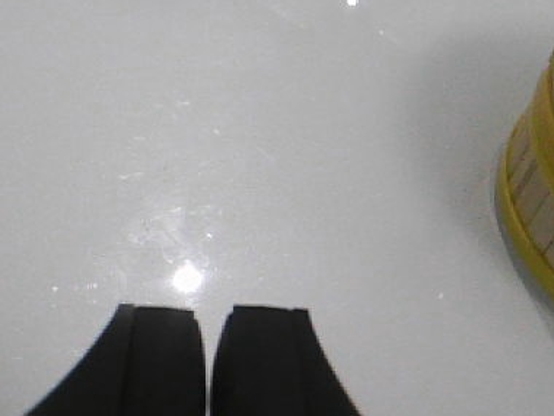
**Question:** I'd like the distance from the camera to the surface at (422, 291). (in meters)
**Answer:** about 0.403 meters

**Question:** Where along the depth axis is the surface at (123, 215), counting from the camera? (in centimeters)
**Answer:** about 41.1 centimeters

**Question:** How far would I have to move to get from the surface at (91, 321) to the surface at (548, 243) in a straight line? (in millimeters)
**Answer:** about 246 millimeters

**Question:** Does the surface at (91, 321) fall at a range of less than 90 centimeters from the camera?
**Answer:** yes

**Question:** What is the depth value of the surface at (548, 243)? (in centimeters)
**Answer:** about 39.7 centimeters

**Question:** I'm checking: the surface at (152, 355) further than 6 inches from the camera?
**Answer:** no

